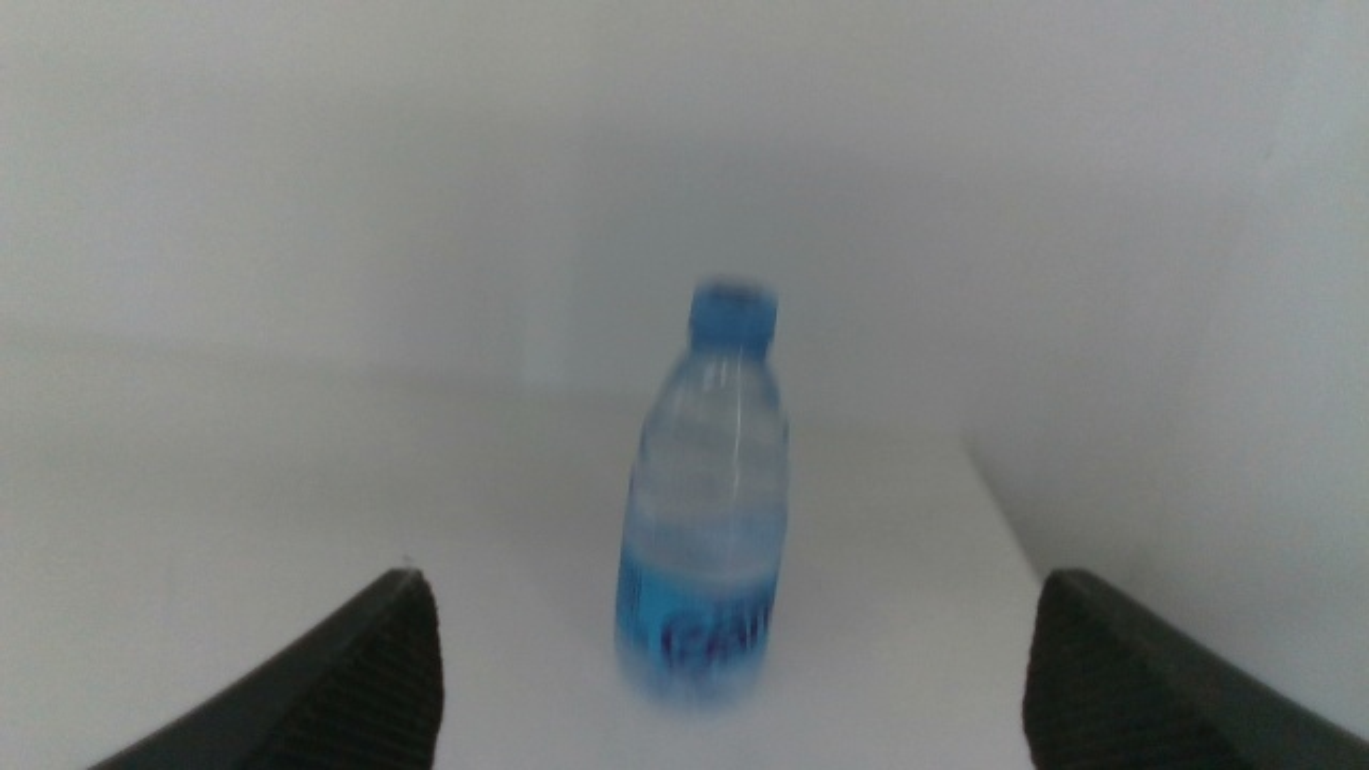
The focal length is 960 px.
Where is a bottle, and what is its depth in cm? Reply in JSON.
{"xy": [706, 514], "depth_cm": 35.7}
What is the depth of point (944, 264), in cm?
61.1
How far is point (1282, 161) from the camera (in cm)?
56.6
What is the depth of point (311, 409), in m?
0.592
